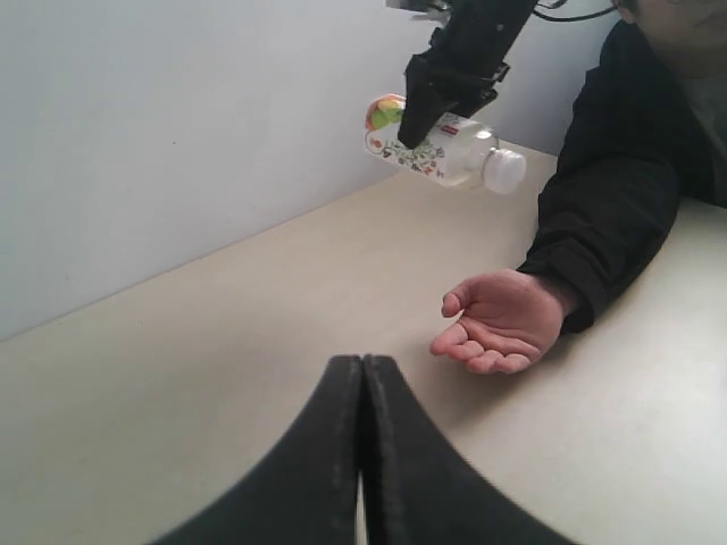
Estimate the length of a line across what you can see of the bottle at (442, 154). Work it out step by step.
True span ≈ 5.3 cm
Endpoints: (434, 180), (456, 114)
Span in the image = √((456 − 434)² + (180 − 114)²) = 70 px
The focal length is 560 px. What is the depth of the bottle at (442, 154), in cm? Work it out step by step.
Distance from the camera = focal length × true span / span in the image = 560 × 5.3 / 70 = 42.4 cm
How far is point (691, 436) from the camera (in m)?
0.493
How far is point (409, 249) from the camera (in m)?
0.762
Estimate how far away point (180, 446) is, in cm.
49.5
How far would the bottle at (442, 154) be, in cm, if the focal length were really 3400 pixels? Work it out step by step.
Distance from the camera = focal length × true span / span in the image = 3400 × 5.3 / 70 = 257.4 cm
